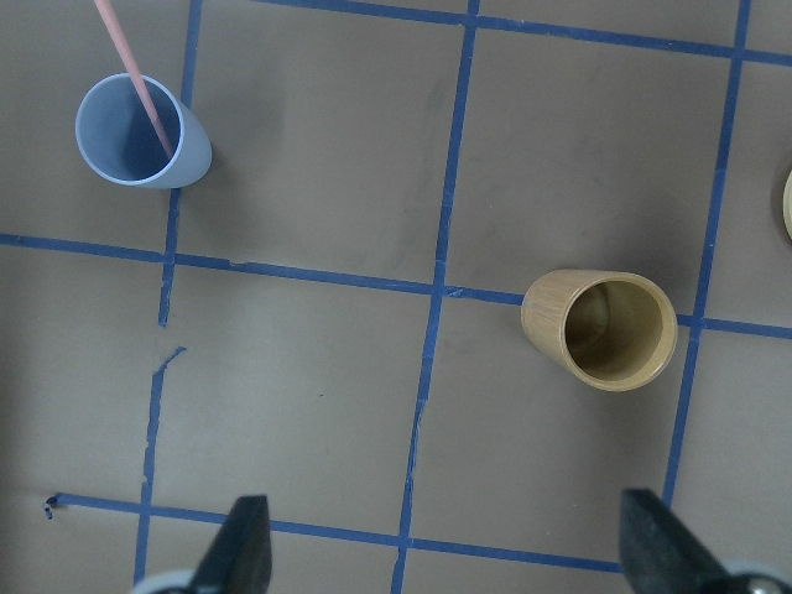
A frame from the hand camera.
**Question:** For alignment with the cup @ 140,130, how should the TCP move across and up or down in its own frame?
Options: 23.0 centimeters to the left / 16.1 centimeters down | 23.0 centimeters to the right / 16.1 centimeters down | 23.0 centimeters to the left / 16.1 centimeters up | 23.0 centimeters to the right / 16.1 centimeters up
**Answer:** 23.0 centimeters to the left / 16.1 centimeters up

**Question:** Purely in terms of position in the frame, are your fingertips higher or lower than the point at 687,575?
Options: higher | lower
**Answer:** higher

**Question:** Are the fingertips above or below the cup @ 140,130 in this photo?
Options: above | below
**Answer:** below

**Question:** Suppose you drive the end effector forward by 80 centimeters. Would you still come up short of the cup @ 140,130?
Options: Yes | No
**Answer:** No

